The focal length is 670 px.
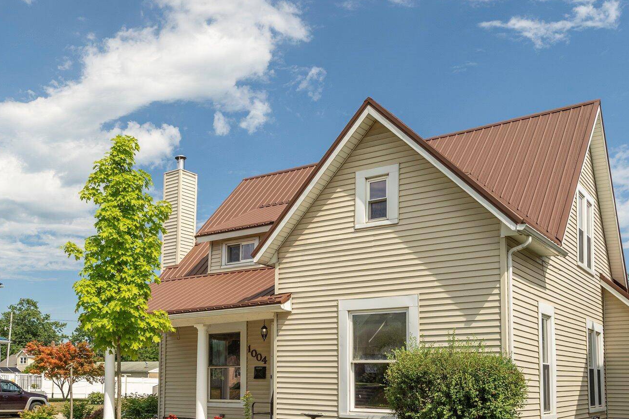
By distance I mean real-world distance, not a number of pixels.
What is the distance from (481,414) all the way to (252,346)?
787cm

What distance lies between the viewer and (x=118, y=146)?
10.1 metres

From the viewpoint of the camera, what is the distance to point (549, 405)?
13.7m

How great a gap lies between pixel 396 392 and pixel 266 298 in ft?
12.8

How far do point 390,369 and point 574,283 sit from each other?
21.3ft

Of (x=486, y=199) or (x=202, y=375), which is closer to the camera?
(x=486, y=199)

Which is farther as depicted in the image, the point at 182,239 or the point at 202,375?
the point at 182,239

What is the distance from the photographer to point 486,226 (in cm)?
1220

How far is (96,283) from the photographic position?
31.3 ft

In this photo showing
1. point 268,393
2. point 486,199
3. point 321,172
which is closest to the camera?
point 486,199

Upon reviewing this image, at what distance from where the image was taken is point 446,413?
10621 mm

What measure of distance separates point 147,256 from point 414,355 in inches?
188

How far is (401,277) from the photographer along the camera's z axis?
42.4 feet

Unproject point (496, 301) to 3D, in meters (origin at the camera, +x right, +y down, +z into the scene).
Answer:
(3.10, 1.59, 11.84)

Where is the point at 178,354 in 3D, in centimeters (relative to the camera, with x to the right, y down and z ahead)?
(-385, 411, 1854)

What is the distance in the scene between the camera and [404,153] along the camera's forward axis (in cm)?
1343

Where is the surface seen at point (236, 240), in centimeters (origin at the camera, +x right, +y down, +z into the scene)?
(-218, 88, 1870)

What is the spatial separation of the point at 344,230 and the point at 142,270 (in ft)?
16.8

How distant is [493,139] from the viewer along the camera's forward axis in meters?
16.4

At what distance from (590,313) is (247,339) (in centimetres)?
854

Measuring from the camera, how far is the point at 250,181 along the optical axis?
71.5 ft

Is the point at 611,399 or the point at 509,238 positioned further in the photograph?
the point at 611,399

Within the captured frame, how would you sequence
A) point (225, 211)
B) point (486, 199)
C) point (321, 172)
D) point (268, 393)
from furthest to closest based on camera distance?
point (225, 211), point (268, 393), point (321, 172), point (486, 199)
